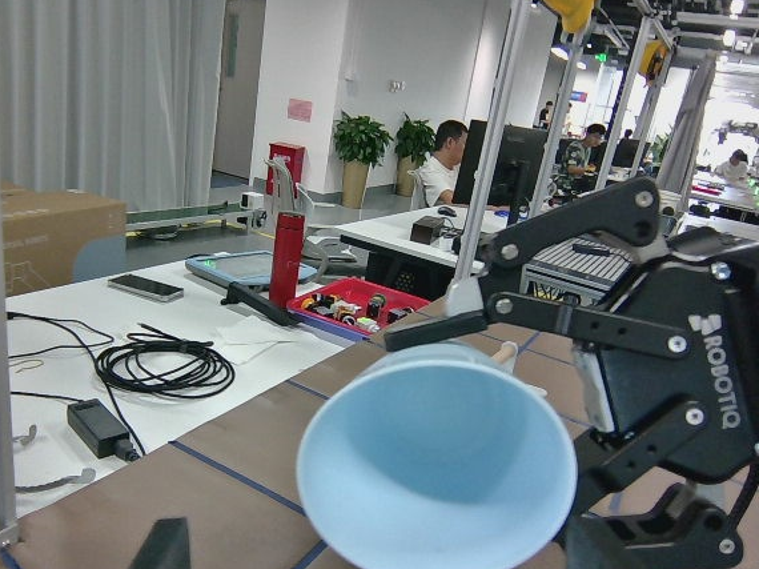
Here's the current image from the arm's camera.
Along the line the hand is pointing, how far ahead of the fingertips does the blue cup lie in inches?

3.1 inches

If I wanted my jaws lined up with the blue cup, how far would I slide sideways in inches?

right: 1.0 inches

